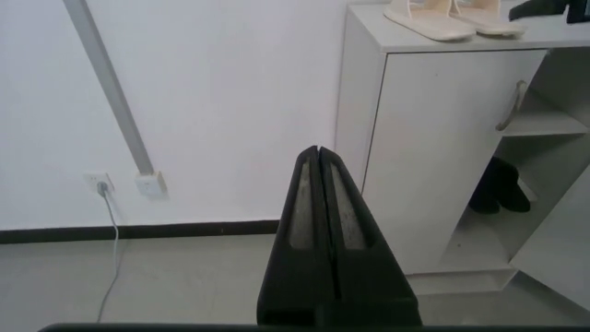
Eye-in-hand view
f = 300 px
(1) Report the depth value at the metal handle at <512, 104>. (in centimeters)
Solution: It's roughly 46.1 cm from the lens.
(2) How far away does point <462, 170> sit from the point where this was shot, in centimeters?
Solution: About 54.3 cm from the camera.
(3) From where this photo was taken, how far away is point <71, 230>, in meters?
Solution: Approximately 0.976 m.
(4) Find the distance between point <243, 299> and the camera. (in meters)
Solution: About 0.868 m.
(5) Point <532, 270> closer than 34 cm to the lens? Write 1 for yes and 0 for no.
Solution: 0
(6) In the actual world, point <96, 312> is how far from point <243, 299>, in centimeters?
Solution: About 41.5 cm.
